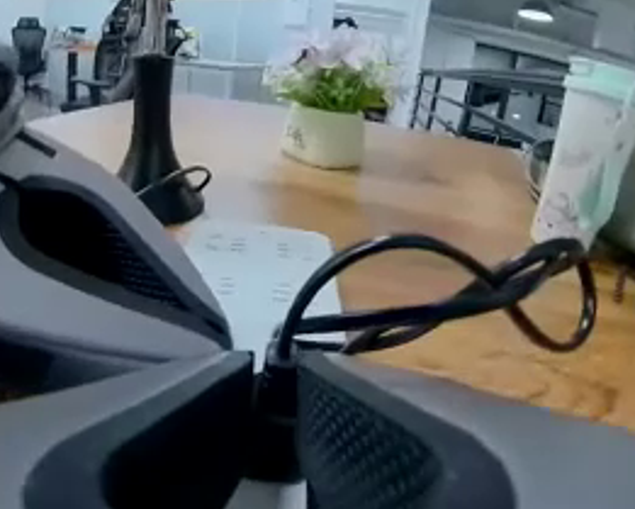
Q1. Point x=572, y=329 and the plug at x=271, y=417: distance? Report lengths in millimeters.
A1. 241

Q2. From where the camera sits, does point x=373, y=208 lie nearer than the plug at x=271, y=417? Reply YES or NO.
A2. NO

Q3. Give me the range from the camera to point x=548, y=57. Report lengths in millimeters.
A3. 4612

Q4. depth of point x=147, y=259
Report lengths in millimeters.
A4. 121

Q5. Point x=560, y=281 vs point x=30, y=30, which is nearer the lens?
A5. point x=560, y=281

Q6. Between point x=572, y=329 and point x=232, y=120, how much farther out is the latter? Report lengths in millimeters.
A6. 416

